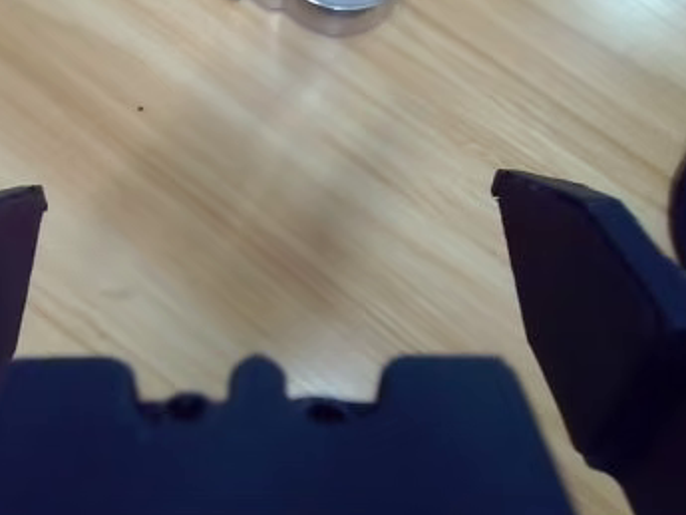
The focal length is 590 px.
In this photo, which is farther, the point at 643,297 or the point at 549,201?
the point at 549,201

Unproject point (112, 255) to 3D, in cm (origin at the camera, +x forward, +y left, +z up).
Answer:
(26.8, 10.9, 0.1)

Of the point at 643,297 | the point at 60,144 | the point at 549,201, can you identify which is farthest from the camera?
the point at 60,144

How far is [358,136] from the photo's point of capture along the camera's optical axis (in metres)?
0.293

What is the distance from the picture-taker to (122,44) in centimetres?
28.1

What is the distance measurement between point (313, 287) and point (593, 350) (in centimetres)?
19.5

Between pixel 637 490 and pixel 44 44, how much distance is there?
29.9 cm

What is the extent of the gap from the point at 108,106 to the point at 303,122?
0.097 m

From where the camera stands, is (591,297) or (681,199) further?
(681,199)

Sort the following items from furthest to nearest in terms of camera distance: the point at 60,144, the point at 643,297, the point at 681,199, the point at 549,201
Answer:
1. the point at 681,199
2. the point at 60,144
3. the point at 549,201
4. the point at 643,297

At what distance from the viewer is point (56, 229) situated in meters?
0.266

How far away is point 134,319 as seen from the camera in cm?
26.7

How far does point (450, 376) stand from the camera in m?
0.060

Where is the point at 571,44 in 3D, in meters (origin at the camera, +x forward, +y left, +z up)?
(0.314, -0.115, 0.109)

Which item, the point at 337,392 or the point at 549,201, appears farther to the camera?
the point at 337,392

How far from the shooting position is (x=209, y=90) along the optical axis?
11.20 inches

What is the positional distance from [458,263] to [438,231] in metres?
0.018

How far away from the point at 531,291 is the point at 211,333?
0.617ft

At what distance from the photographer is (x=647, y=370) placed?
0.081 m

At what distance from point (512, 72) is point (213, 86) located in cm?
15.0

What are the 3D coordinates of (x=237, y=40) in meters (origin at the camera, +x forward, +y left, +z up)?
(0.289, 0.053, 0.110)

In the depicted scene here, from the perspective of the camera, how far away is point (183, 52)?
285 mm

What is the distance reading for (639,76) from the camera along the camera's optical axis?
12.46 inches
